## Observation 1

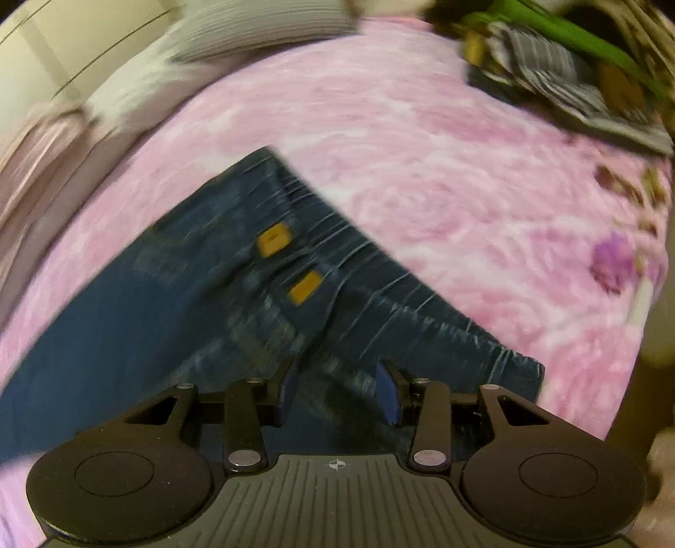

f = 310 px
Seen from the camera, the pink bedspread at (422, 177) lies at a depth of 275 mm.
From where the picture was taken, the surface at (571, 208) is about 215 mm away.
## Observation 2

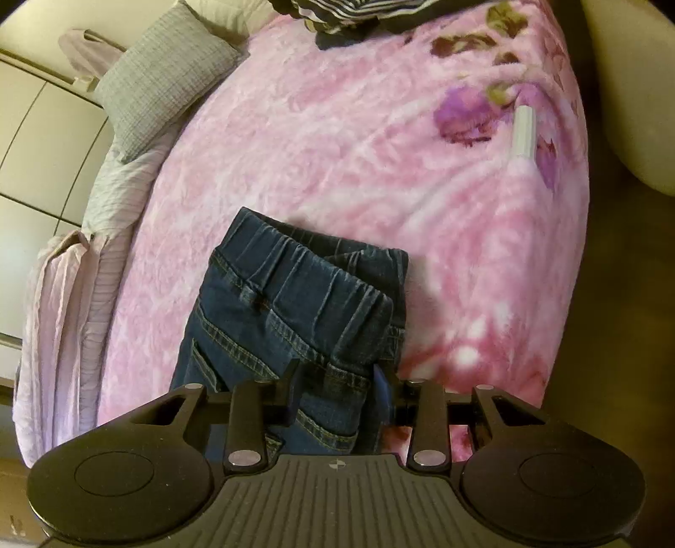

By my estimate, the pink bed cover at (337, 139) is 288 mm from the camera.
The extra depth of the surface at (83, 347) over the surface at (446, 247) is 392 mm.
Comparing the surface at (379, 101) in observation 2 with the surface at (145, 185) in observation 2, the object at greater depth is the surface at (145, 185) in observation 2.
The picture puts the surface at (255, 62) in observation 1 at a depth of 558 mm.
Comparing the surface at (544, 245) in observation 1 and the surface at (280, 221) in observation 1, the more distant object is the surface at (280, 221) in observation 1.
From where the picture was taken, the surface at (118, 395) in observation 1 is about 235 mm away.
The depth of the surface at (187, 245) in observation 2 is 456 mm.
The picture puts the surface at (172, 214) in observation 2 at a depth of 540 mm.
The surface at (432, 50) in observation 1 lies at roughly 419 mm from the camera.
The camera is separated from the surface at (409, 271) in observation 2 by 206 mm.
